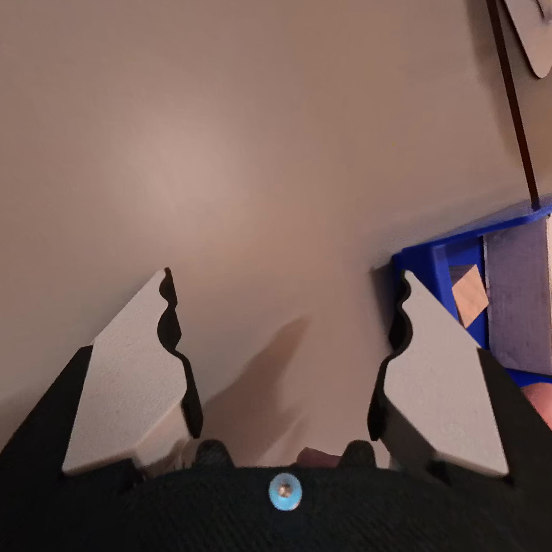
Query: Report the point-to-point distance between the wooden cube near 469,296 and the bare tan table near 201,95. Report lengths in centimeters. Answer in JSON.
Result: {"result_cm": 24.2}
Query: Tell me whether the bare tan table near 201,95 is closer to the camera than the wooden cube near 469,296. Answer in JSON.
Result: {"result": true}
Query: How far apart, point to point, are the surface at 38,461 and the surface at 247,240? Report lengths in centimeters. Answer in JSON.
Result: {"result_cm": 14.9}
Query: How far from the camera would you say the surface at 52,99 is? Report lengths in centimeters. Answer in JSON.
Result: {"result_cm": 14.9}
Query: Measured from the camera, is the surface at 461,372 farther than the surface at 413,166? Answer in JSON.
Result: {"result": false}
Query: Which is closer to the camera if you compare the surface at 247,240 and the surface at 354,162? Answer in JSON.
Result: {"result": "surface at 247,240"}
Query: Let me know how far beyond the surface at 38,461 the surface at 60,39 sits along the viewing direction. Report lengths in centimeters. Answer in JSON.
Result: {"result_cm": 9.4}
